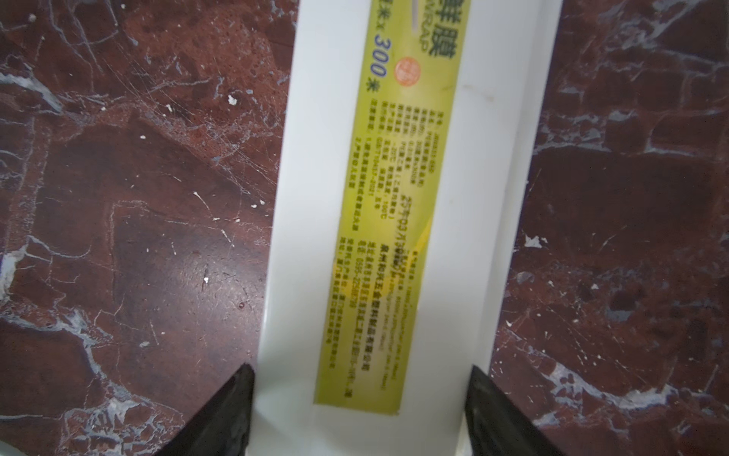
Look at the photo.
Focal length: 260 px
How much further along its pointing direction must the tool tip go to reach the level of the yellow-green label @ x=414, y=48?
~1.2 in
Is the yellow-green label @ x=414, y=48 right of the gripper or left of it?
right
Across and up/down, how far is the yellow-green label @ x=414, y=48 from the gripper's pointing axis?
right by 0.7 in and up by 3.9 in
